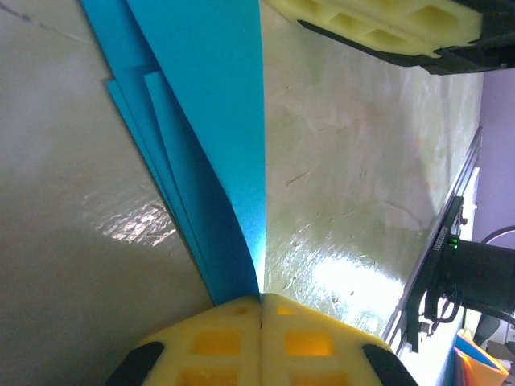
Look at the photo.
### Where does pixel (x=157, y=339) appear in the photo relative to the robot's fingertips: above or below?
Below

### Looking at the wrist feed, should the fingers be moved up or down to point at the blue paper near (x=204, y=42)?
Up

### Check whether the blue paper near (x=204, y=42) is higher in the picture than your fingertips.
Yes

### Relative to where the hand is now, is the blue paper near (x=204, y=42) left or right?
Left

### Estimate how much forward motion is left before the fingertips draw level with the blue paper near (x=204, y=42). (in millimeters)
6 millimeters

